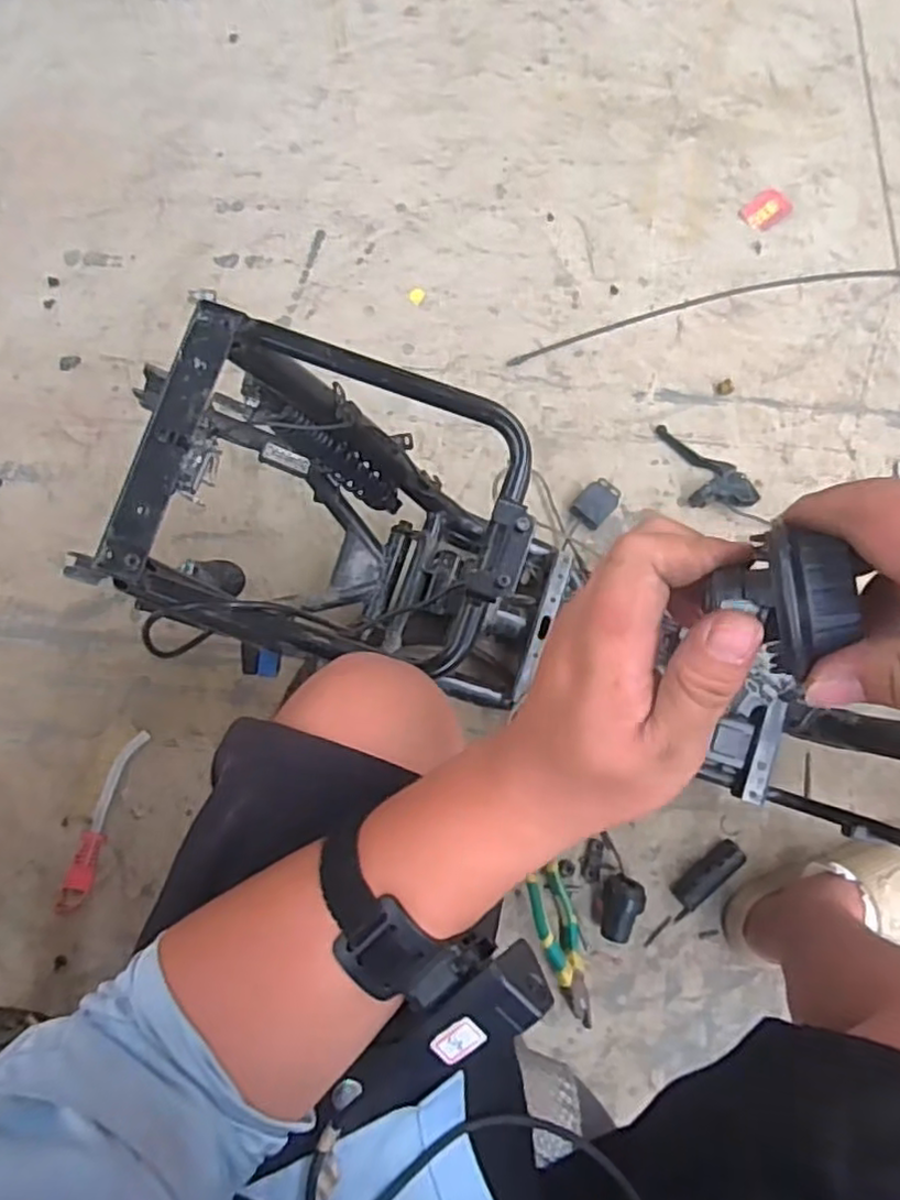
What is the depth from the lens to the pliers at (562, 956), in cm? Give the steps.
Edge pixels: (542, 867), (588, 1029)
Physical size parallel to the image plane ~ 20.5 cm
Size in the image = sqrt((588 - 542)**2 + (1029 - 867)**2) = 168 px
Focal length ~ 710 px
Distance = focal length * physical size / size in the image = 710 * 20.5 / 168 = 86.6 cm
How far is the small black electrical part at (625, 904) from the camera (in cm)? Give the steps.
Edge pixels: (628, 876), (613, 944)
Physical size parallel to the image plane ~ 8.6 cm
Size in the image = sqrt((628 - 613)**2 + (944 - 876)**2) = 70 px
Distance = focal length * physical size / size in the image = 710 * 8.6 / 70 = 87.2 cm
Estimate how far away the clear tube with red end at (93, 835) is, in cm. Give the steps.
Edge pixels: (141, 730), (65, 913)
Physical size parallel to the image plane ~ 25.0 cm
Size in the image = sqrt((141 - 65)**2 + (913 - 730)**2) = 198 px
Distance = focal length * physical size / size in the image = 710 * 25.0 / 198 = 89.6 cm
